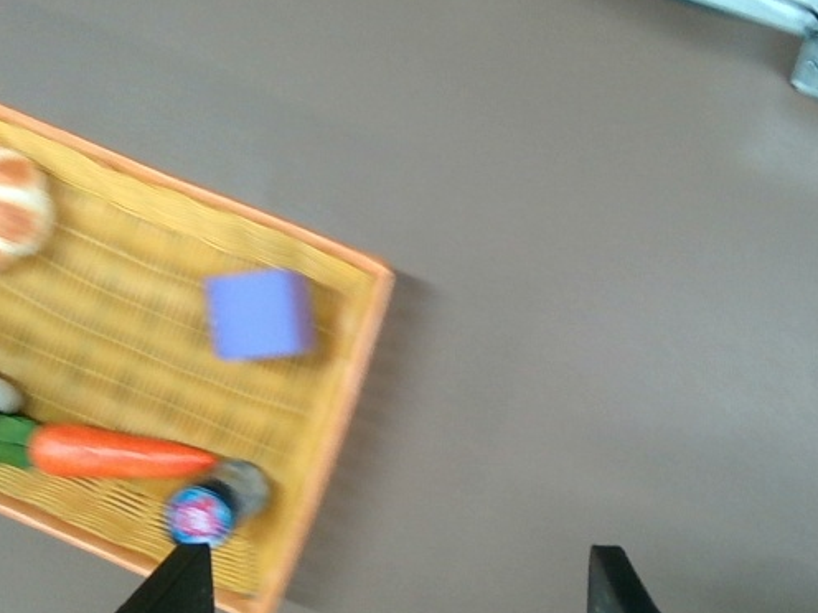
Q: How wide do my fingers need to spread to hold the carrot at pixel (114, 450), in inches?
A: 1.4 in
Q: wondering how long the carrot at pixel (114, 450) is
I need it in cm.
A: 14.3 cm
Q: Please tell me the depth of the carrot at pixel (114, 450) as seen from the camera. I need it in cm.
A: 50.4 cm
